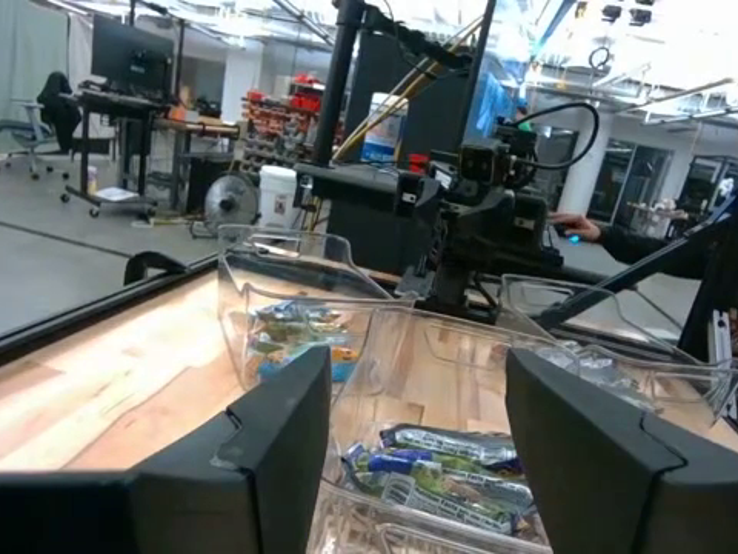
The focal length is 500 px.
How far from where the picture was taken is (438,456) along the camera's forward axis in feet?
1.115

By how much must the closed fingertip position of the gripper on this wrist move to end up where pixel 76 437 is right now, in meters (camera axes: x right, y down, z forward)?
(-0.196, 0.082, 0.203)

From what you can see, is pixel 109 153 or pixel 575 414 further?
pixel 109 153

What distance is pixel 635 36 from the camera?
3.785m

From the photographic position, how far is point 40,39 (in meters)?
4.315

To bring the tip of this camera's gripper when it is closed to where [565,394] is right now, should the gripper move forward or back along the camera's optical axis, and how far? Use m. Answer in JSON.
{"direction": "back", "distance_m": 0.029}

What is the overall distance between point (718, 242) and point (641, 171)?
12.487ft

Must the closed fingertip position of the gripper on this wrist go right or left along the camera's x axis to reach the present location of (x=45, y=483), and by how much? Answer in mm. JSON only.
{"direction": "left", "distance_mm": 34}

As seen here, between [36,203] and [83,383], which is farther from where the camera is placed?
[36,203]

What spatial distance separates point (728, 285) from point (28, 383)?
0.790m

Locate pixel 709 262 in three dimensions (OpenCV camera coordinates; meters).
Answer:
(0.467, -0.020, 0.672)

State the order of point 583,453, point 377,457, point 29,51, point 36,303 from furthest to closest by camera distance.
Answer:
point 29,51 > point 36,303 > point 377,457 > point 583,453

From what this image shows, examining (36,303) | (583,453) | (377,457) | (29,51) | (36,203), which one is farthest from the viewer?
(29,51)

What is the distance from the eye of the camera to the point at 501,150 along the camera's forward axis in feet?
1.712

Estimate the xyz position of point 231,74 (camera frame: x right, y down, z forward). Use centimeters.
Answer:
(-118.8, -174.4, 429.9)

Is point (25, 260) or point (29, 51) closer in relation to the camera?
point (25, 260)

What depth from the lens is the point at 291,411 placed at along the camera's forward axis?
0.245ft

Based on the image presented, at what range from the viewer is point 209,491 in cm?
4.7

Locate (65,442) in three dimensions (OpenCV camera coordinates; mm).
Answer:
(-189, 103, 307)

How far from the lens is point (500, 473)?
337mm

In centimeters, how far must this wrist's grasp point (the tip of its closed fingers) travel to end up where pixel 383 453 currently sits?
24.6

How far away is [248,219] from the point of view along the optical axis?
3.450m

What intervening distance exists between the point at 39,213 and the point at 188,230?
87.0 cm

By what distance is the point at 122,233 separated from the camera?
2.905 m

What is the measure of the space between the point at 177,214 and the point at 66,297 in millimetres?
1393

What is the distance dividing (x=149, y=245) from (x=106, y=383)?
2.663m

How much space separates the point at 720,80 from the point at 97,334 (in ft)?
14.923
